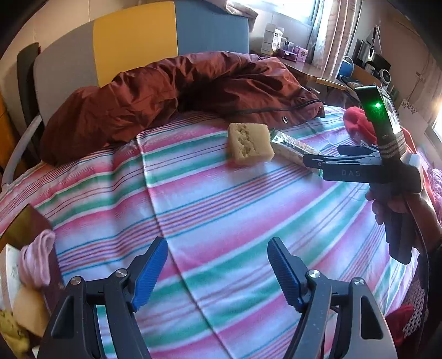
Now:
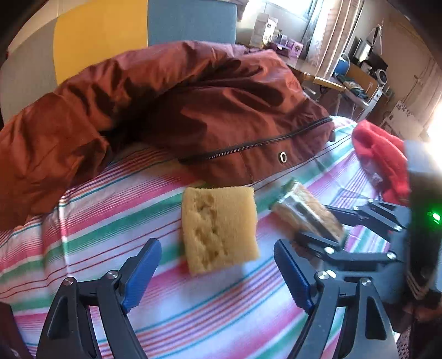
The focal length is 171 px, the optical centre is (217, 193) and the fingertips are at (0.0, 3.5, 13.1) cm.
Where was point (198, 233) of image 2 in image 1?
[239, 140]
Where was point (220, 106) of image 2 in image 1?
[246, 88]
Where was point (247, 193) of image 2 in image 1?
[265, 126]
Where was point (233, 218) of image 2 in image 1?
[257, 135]
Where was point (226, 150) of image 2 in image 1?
[250, 110]
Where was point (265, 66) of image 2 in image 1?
[270, 67]
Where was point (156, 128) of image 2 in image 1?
[207, 99]
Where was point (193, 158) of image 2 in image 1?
[232, 114]
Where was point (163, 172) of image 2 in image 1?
[212, 123]
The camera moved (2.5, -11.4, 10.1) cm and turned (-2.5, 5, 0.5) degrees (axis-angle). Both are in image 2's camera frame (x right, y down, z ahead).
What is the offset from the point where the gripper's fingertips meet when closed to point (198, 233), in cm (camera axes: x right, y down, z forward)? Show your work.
Same point in image 1: (239, 140)
Lens distortion: small
Corrected for the turn = (239, 140) rotated by (2.5, -5, -0.5) degrees = (224, 132)
Parallax in y = 132 - 233 = -101 px
Pixels from centre = 132 - 193 = -61 px
Depth = (focal length · move down - pixels from centre · move ahead) / parallax = (171 · (-11.4) - (-61) · 10.1) / (-101) = (-1949.4 - (-616.1)) / (-101) = -1333.3 / (-101) = 13.2 cm
Right of the camera = (x - centre x) · depth / focal length = (198 - 217) · 13.2 / 171 = -1.5 cm
Down from the camera = (y - centre y) · depth / focal length = (233 - 193) · 13.2 / 171 = 3.1 cm
From the fingertips = (right, down, depth) - fingertips = (-1.5, 3.1, 13.2) - (0.0, 3.5, 13.1) = (-1.5, -0.4, 0.1) cm
Between the fingers? yes
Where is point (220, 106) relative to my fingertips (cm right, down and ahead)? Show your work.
Same point in image 1: (246, 88)
Lens distortion: too large to triangulate
Estimated depth ≈ 16.1 cm
Right of the camera ≈ 0.3 cm
Down from the camera ≈ -9.0 cm
From the fingertips = (right, down, depth) - fingertips = (0.3, -9.0, 16.1) - (0.0, 3.5, 13.1) = (0.3, -12.5, 3.0) cm
Between the fingers? no
